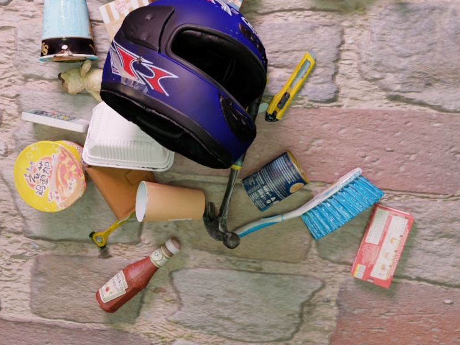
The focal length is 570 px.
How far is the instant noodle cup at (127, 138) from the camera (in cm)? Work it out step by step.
Edges: (92, 109), (172, 165)
Real size ≈ 18.4 cm
Size in pixels = √((172 - 92)² + (165 - 109)²) = 98 px
Depth = focal length · real size / size in pixels = 570 · 18.4 / 98 = 107.0 cm
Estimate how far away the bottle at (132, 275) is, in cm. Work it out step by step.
Edges: (99, 306), (179, 240)
Real size ≈ 21.0 cm
Size in pixels = √((179 - 99)² + (306 - 240)²) = 104 px
Depth = focal length · real size / size in pixels = 570 · 21.0 / 104 = 115.1 cm
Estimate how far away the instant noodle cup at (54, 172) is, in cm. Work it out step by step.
Edges: (13, 176), (85, 176)
Real size ≈ 14.3 cm
Size in pixels = 85 - 13 = 72 px
Depth = focal length · real size / size in pixels = 570 · 14.3 / 72 = 113.2 cm
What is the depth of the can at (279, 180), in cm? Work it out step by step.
Edges: (249, 198), (300, 165)
Real size ≈ 11.6 cm
Size in pixels = √((300 - 249)² + (198 - 165)²) = 61 px
Depth = focal length · real size / size in pixels = 570 · 11.6 / 61 = 108.4 cm
